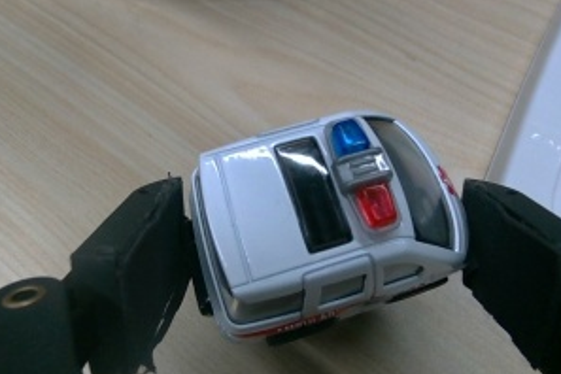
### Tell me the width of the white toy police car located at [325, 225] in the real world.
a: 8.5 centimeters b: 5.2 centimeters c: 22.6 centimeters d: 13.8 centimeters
b

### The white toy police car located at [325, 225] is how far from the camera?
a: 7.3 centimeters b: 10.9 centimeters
a

